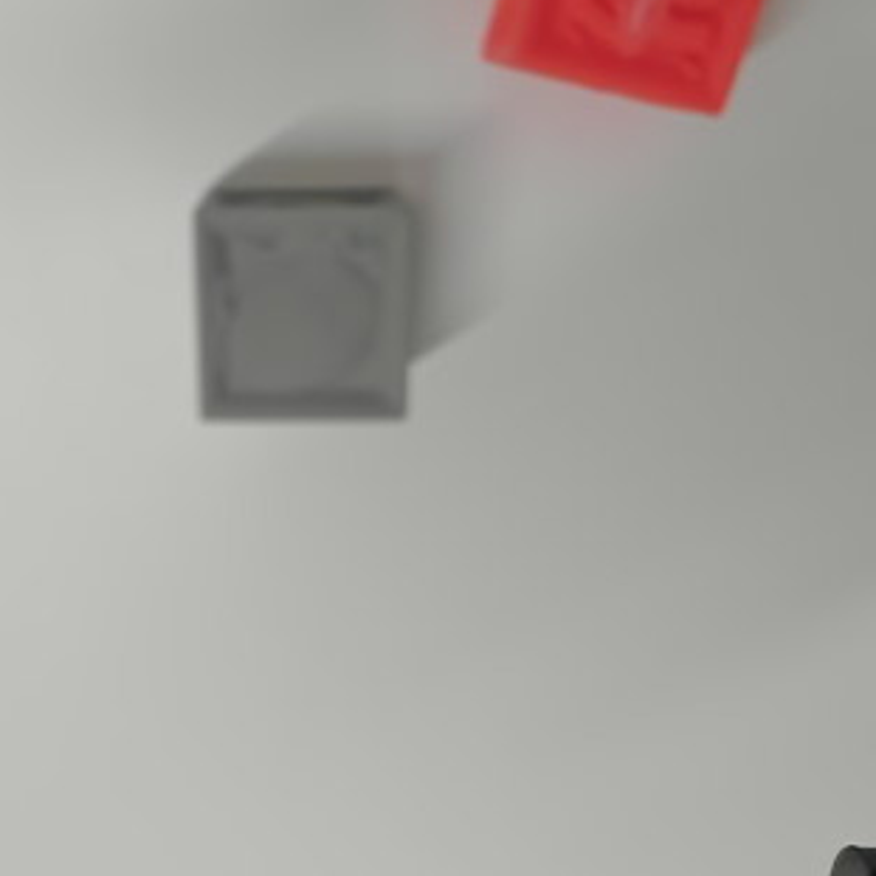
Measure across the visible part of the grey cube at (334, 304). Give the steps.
Actual size ≈ 5.4 cm
Edge pixels: (198, 304), (412, 304)
Size in the image = 412 − 198 = 214 px
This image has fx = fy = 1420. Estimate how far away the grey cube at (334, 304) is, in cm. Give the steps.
Distance from the camera = focal length × actual size / size in the image = 1420 × 5.4 / 214 = 35.8 cm
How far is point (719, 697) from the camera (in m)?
0.45
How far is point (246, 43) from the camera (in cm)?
39.0
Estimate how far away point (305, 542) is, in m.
0.43
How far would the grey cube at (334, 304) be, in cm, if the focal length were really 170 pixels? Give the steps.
Distance from the camera = focal length × actual size / size in the image = 170 × 5.4 / 214 = 4.3 cm
